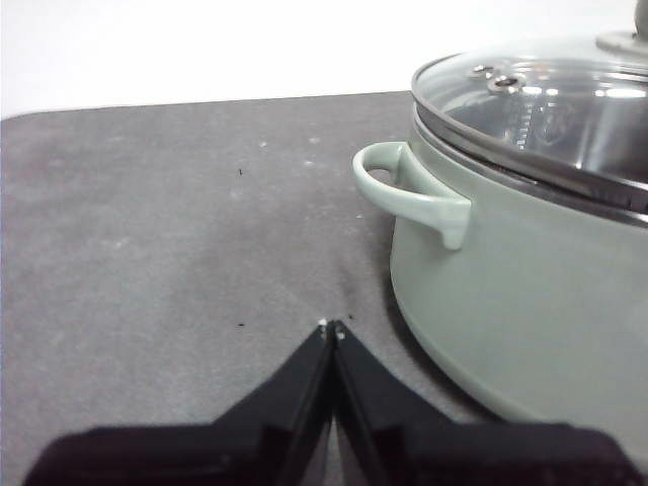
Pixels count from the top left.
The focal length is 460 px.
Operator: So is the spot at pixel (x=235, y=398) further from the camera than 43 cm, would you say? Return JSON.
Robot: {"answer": false}
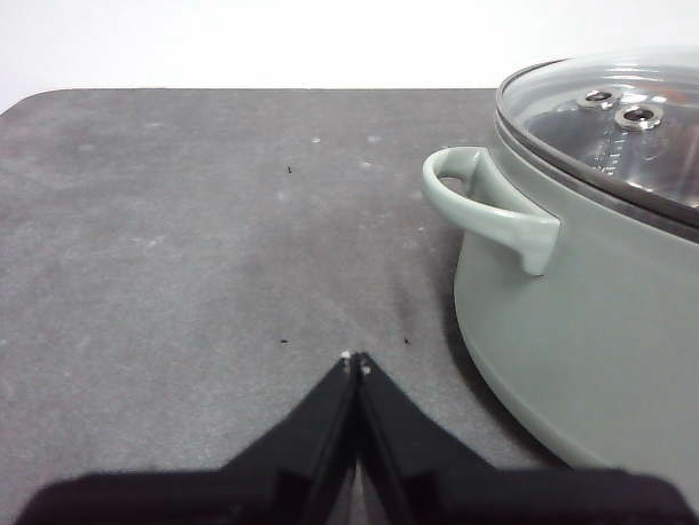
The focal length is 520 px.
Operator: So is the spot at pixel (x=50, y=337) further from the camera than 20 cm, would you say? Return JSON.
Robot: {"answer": true}
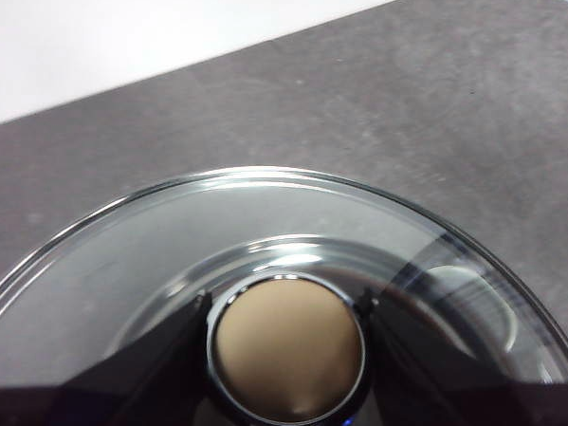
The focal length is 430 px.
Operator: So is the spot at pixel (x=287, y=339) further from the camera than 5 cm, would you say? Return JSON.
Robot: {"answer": true}
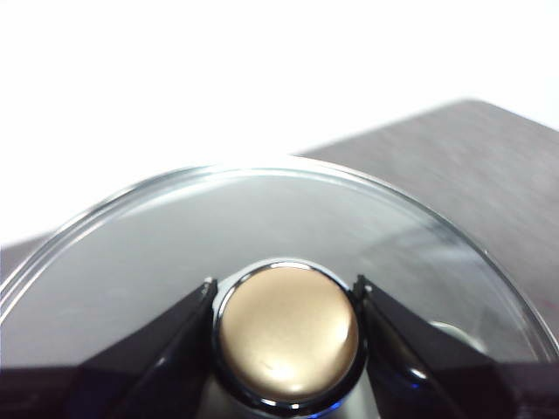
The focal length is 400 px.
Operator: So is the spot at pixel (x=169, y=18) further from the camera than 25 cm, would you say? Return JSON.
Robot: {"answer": true}
